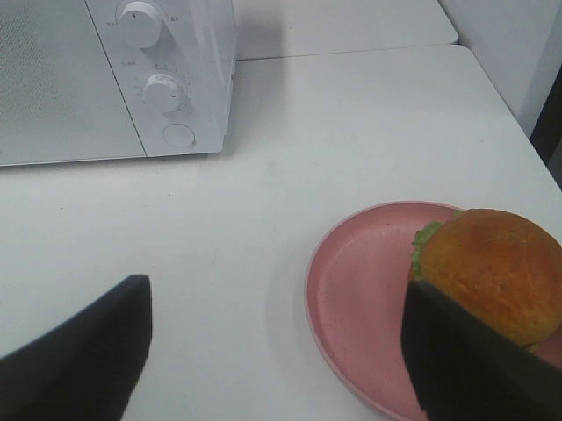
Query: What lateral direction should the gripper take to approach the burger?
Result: right
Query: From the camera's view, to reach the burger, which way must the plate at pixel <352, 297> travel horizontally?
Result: right
